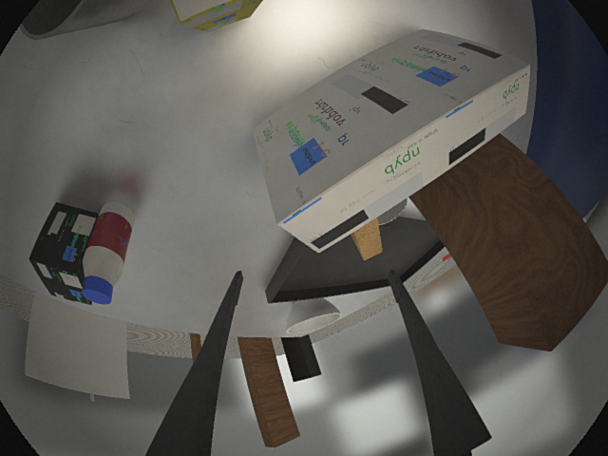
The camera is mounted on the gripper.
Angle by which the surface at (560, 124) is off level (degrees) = 90
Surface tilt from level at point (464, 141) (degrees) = 0
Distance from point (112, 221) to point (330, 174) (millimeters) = 203
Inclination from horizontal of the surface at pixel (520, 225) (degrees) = 90
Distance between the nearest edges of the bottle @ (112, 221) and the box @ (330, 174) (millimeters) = 154
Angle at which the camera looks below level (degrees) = 37
